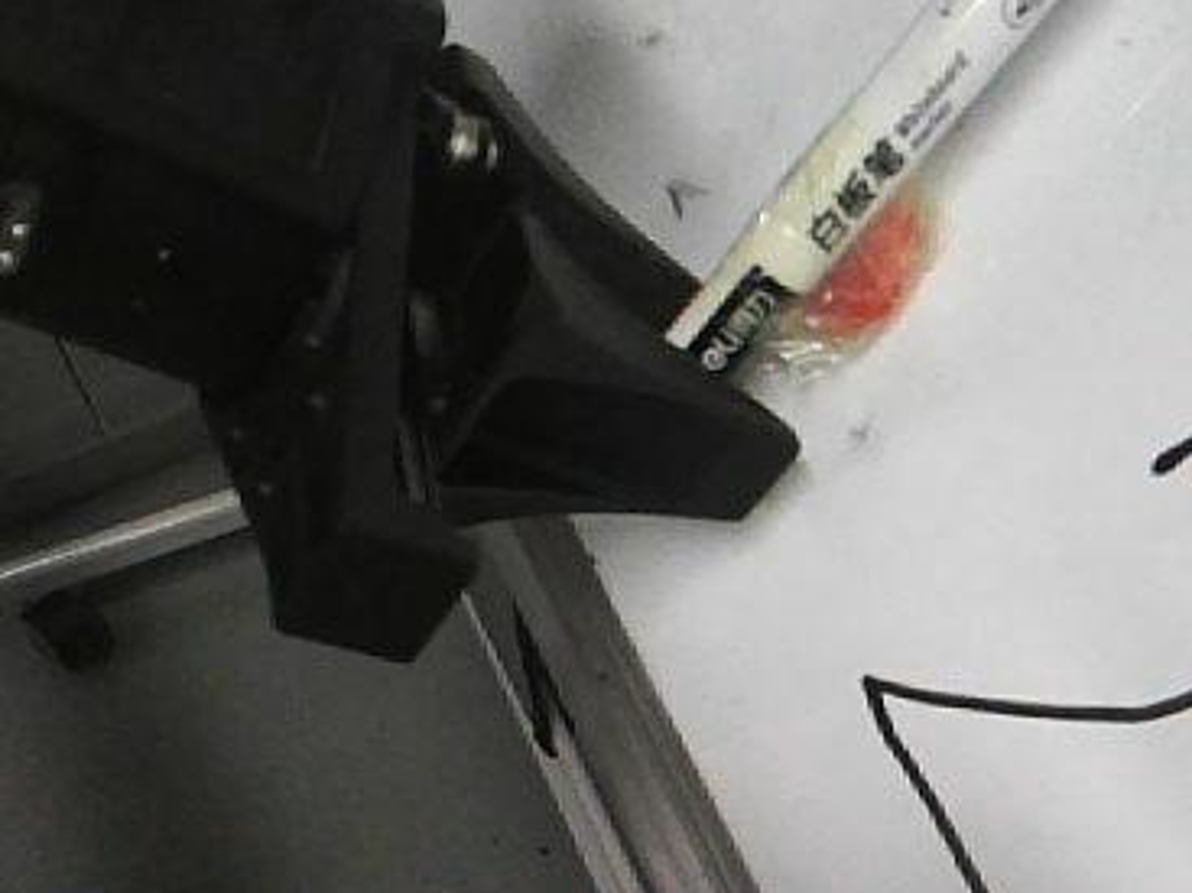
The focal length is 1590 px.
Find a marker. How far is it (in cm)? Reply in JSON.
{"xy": [904, 102], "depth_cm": 25.2}
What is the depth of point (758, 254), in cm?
26.6
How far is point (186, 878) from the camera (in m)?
1.21
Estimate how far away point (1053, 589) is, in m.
0.26
